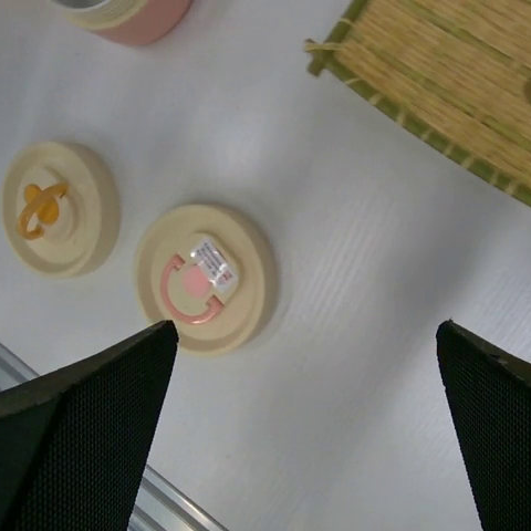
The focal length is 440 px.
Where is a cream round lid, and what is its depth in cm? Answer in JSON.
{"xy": [205, 264], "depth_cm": 31.8}
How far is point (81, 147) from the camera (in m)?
0.36
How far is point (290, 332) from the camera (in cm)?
32.1
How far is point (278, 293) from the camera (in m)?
0.32
